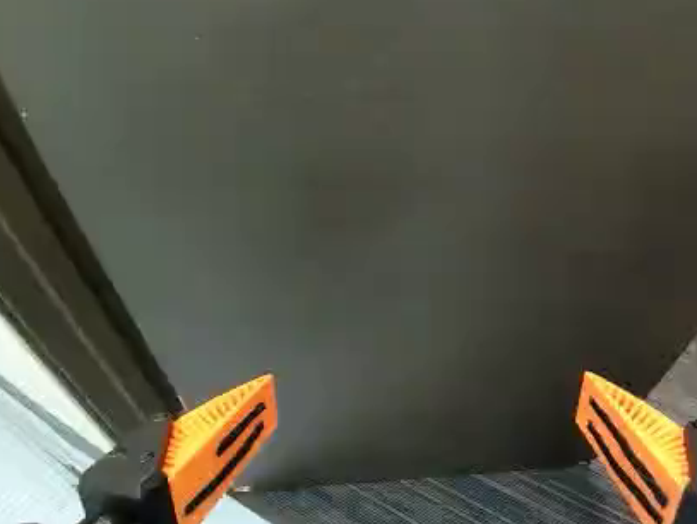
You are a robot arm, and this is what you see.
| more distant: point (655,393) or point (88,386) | point (655,393) |
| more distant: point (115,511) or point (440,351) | point (440,351) |
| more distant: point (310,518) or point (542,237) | point (310,518) |
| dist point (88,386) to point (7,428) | 24.2 inches |
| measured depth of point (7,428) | 40.4 inches |
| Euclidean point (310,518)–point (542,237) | 31.6 inches |
